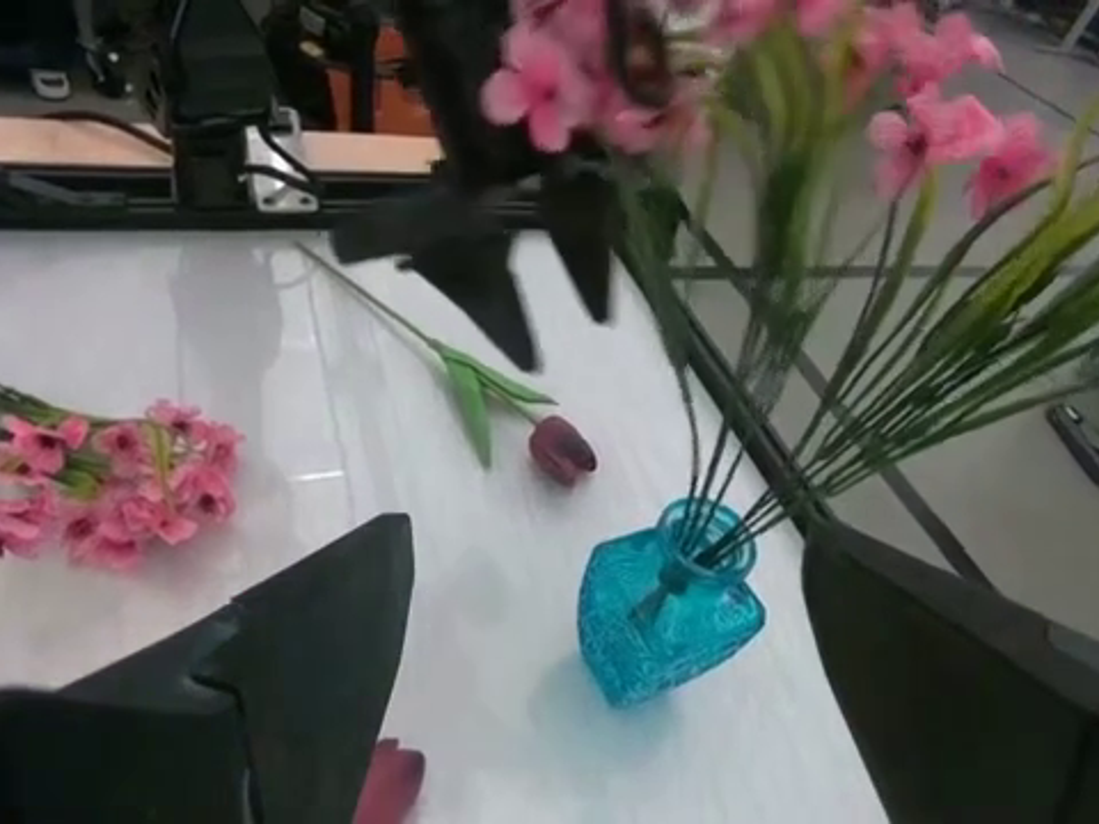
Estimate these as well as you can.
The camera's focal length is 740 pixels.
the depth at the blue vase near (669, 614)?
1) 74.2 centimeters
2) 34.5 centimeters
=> 2)
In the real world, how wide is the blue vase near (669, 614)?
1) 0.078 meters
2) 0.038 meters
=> 1)
